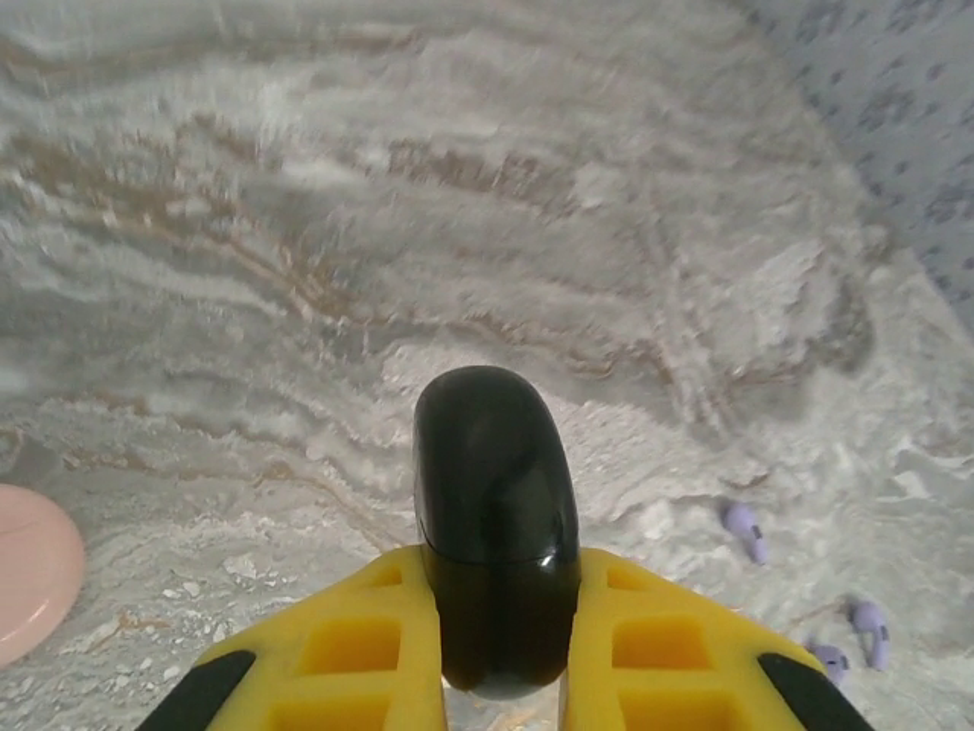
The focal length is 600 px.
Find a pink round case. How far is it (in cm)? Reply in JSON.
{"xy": [23, 565], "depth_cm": 16.1}
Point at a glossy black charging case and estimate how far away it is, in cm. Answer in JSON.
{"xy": [487, 459], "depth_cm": 7.6}
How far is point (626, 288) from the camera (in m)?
0.35
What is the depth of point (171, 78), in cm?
26.2
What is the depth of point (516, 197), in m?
0.34
